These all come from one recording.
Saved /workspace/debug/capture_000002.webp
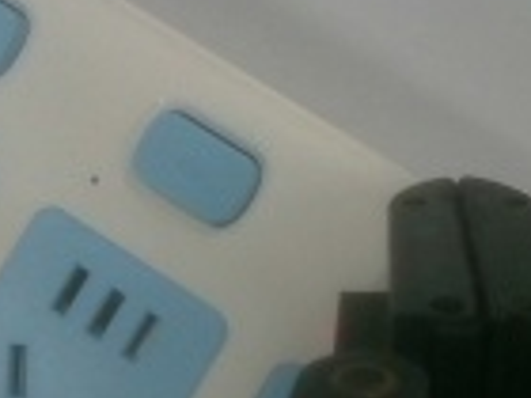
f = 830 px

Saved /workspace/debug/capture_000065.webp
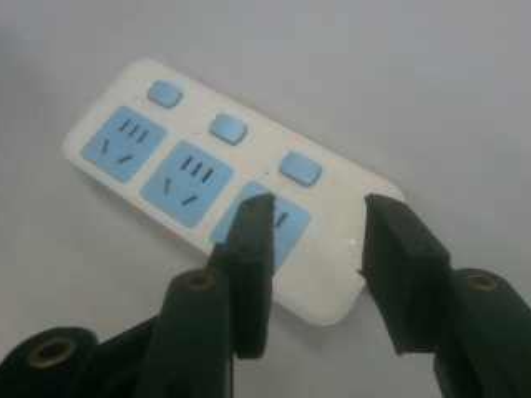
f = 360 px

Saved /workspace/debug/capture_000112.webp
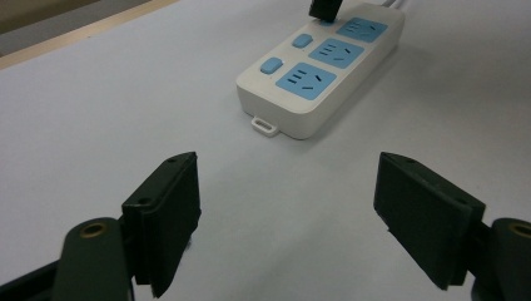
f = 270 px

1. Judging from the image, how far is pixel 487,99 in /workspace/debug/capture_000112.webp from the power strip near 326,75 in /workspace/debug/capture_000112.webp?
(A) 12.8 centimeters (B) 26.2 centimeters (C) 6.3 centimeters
(A) 12.8 centimeters
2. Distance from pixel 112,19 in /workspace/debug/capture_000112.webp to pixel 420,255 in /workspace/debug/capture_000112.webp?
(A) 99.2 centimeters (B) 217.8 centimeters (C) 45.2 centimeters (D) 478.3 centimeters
(C) 45.2 centimeters
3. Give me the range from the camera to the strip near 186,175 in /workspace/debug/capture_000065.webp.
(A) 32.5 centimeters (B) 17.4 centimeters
(B) 17.4 centimeters
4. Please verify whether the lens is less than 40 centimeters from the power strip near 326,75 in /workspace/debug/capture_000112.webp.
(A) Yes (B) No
(A) Yes
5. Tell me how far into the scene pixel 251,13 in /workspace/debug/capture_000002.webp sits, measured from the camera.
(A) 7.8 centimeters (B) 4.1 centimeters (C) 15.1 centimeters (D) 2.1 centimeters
(C) 15.1 centimeters
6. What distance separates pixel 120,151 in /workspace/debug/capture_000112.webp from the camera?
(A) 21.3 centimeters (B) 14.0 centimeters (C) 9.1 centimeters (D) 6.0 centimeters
(A) 21.3 centimeters
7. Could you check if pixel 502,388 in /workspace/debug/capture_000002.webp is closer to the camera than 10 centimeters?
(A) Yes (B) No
(A) Yes
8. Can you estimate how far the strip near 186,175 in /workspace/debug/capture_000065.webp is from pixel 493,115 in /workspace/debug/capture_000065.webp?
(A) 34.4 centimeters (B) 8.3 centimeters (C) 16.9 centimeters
(C) 16.9 centimeters
